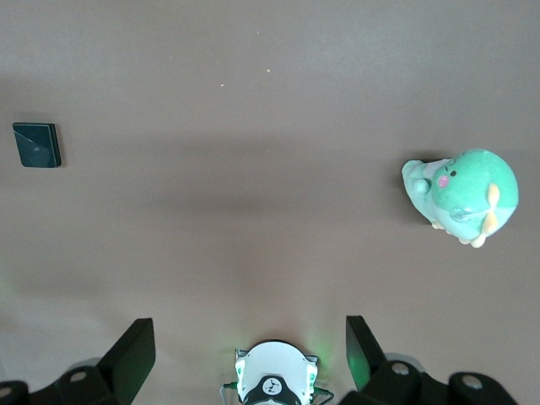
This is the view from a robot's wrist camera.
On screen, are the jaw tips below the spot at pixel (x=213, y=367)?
No.

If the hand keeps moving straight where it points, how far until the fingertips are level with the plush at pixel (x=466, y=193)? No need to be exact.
Roughly 26 cm.

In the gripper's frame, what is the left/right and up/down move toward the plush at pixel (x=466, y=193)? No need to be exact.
You'd move 26 cm to the right and 4 cm up.

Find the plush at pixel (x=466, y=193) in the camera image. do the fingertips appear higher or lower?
In the camera image, the fingertips appear lower than the plush at pixel (x=466, y=193).

